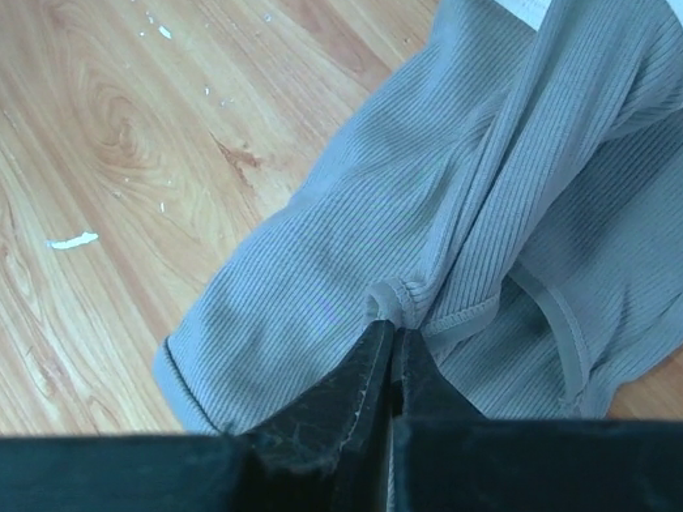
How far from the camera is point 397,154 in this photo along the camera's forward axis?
18.8cm

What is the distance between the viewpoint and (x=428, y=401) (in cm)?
8.9

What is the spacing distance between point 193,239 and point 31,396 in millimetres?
120

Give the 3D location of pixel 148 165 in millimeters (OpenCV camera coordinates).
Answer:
(-85, -41, 265)

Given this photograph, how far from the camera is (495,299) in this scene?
149mm

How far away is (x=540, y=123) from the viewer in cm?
14.0

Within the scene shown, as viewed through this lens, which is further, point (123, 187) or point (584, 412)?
point (123, 187)

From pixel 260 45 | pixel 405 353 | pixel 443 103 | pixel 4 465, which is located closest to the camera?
pixel 4 465

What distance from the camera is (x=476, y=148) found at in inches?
6.64

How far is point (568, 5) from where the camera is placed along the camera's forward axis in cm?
14.0

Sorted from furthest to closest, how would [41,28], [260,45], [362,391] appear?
[41,28]
[260,45]
[362,391]

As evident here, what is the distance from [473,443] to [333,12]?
0.223 meters

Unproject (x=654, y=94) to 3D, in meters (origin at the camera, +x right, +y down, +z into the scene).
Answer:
(0.081, -0.042, 0.136)

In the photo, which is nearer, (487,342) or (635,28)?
(635,28)

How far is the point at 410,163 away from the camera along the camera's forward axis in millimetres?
182

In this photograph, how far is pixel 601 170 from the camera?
0.165 m

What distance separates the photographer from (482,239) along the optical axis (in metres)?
0.143

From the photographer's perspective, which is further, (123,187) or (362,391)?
(123,187)

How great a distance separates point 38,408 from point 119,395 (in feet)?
0.170

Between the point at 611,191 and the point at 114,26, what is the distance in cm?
23.8

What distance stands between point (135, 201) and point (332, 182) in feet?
0.378

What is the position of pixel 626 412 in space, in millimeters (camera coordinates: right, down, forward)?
(91, 50, 167)

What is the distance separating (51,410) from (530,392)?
0.227 metres
